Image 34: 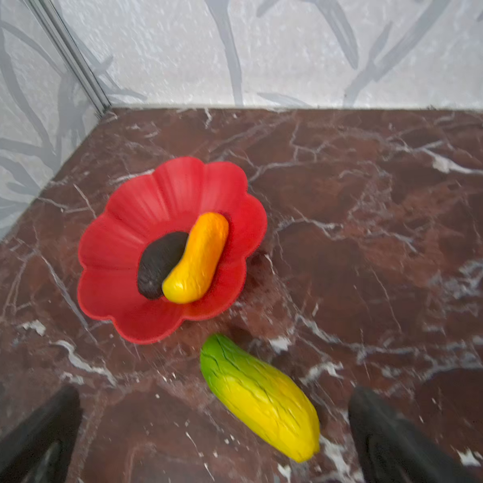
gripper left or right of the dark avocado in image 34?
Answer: right
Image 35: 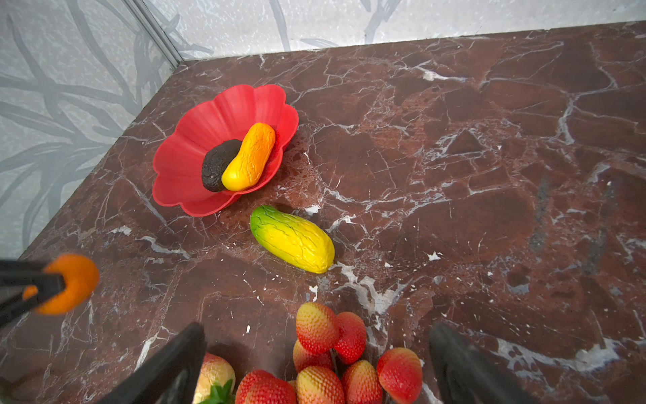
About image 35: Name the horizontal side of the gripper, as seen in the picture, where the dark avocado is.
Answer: left
